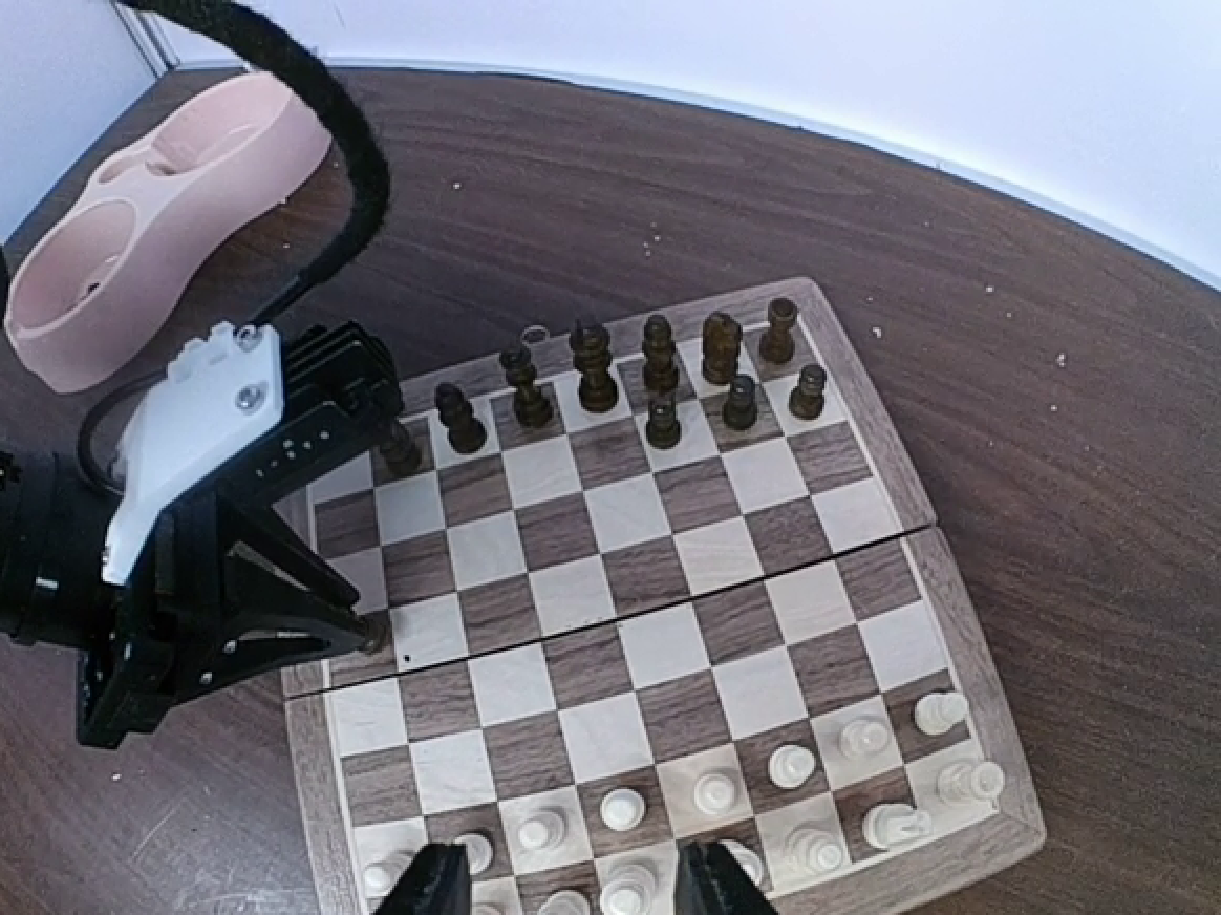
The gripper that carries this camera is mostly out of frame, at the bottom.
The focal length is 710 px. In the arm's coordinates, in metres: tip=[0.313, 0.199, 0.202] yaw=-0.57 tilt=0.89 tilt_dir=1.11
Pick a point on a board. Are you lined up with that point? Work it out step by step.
Board: pixel (668, 660)
Where the gripper would land if it went straight down: (633, 851)
Gap right in the image ≈ 0.016 m
Gap up in the image ≈ 0.073 m
Image right, in the arm's axes = (cos(yaw), sin(yaw)) = (cos(-0.57), sin(-0.57)) = (0.842, -0.540)
Image up, in the arm's axes = (-sin(yaw), cos(yaw)) = (0.540, 0.842)
Move = gap right × image right + gap up × image up = 0.016 × (0.842, -0.540) + 0.073 × (0.540, 0.842) = (0.053, 0.053) m
Goal = tip + move = (0.313, 0.199) + (0.053, 0.053) = (0.366, 0.252) m
Distance to move = √(0.053² + 0.053²) = 0.075 m
Lined up (within 0.02 m)? 0.075 ≥ 0.02, so no
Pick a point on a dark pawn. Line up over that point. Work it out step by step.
Dark pawn: pixel (468, 435)
Where the gripper would land if it went straight down: (633, 851)
Gap right in the image ≈ -0.063 m
Gap up in the image ≈ 0.173 m
Image right, in the arm's axes = (cos(yaw), sin(yaw)) = (cos(-0.57), sin(-0.57)) = (0.842, -0.540)
Image up, in the arm's axes = (-sin(yaw), cos(yaw)) = (0.540, 0.842)
Move = gap right × image right + gap up × image up = -0.063 × (0.842, -0.540) + 0.173 × (0.540, 0.842) = (0.040, 0.180) m
Goal = tip + move = (0.313, 0.199) + (0.040, 0.180) = (0.353, 0.379) m
Distance to move = √(0.040² + 0.180²) = 0.184 m
Lined up before the move (within 0.02 m)? 0.184 ≥ 0.02, so no
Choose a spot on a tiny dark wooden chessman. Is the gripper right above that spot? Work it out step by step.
Tiny dark wooden chessman: pixel (775, 347)
Where the gripper would land if it went straight down: (633, 851)
Gap right in the image ≈ 0.077 m
Gap up in the image ≈ 0.208 m
Image right, in the arm's axes = (cos(yaw), sin(yaw)) = (cos(-0.57), sin(-0.57)) = (0.842, -0.540)
Image up, in the arm's axes = (-sin(yaw), cos(yaw)) = (0.540, 0.842)
Move = gap right × image right + gap up × image up = 0.077 × (0.842, -0.540) + 0.208 × (0.540, 0.842) = (0.177, 0.134) m
Goal = tip + move = (0.313, 0.199) + (0.177, 0.134) = (0.490, 0.333) m
Distance to move = √(0.177² + 0.134²) = 0.222 m
Lined up (within 0.02 m)? 0.222 ≥ 0.02, so no
